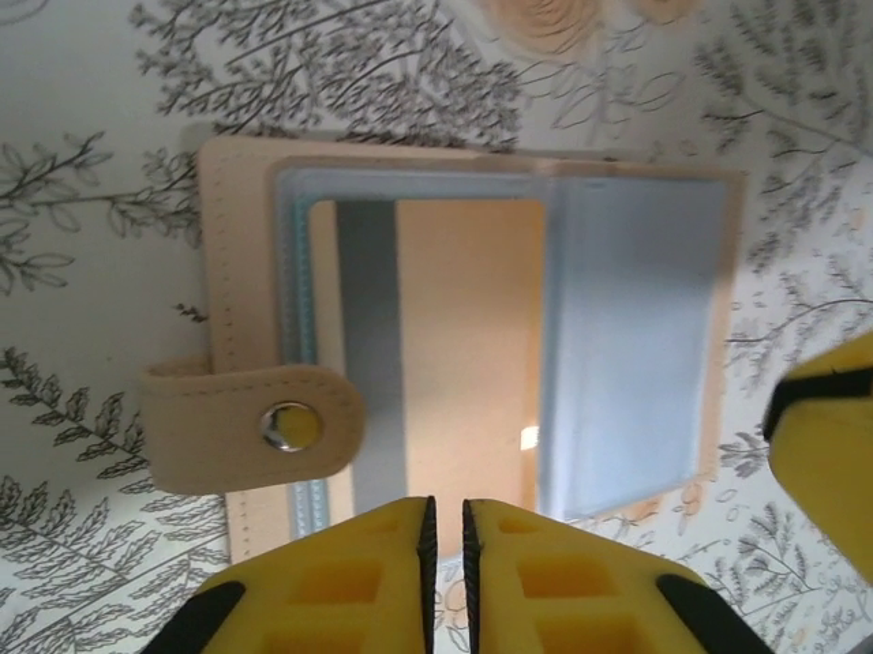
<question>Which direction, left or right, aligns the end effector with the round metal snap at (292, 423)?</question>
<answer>Left</answer>
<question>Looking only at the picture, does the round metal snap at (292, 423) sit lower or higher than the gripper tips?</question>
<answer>Higher</answer>
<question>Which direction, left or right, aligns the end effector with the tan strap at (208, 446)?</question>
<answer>Left</answer>
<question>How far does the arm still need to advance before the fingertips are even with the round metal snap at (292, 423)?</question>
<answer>~0.007 m</answer>
